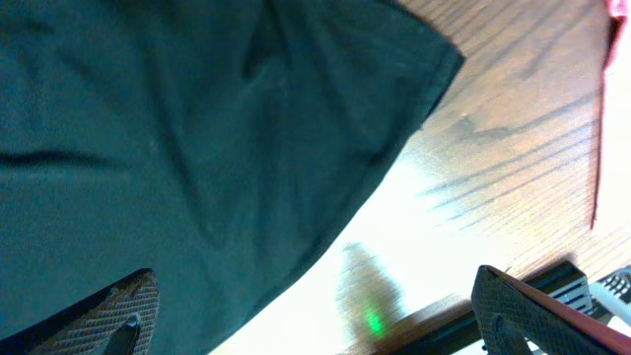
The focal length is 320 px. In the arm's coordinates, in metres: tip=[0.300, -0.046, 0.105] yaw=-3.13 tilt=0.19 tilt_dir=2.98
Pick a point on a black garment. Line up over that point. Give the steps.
Black garment: at (211, 118)
Spot straight below the gripper: (277, 149)
Error right in the picture ≈ -0.037 m
Error up in the picture ≈ 0.021 m
Picture right, in the arm's axes = (cos(yaw), sin(yaw)) = (cos(-3.13), sin(-3.13)) = (-1.000, -0.012)
Picture up, in the arm's axes = (-sin(yaw), cos(yaw)) = (0.012, -1.000)
Move = error right × picture right + error up × picture up = -0.037 × (-1.000, -0.012) + 0.021 × (0.012, -1.000) = (0.037, -0.021) m
Target = tip + move = (0.300, -0.046) + (0.037, -0.021) = (0.337, -0.067) m
Length of the move = √(0.037² + (-0.021)²) = 0.043 m
Lined up to begin with (within 0.02 m)? 0.043 ≥ 0.02, so no
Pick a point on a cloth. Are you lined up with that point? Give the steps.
Cloth: at (614, 173)
Spot straight below the gripper: (277, 149)
Error right in the picture ≈ 0.269 m
Error up in the picture ≈ -0.037 m
Picture right, in the arm's axes = (cos(yaw), sin(yaw)) = (cos(-3.13), sin(-3.13)) = (-1.000, -0.012)
Picture up, in the arm's axes = (-sin(yaw), cos(yaw)) = (0.012, -1.000)
Move = error right × picture right + error up × picture up = 0.269 × (-1.000, -0.012) + (-0.037) × (0.012, -1.000) = (-0.269, 0.034) m
Target = tip + move = (0.300, -0.046) + (-0.269, 0.034) = (0.031, -0.012) m
Length of the move = √((-0.269)² + 0.034²) = 0.271 m
Lined up (within 0.02 m)? 0.271 ≥ 0.02, so no
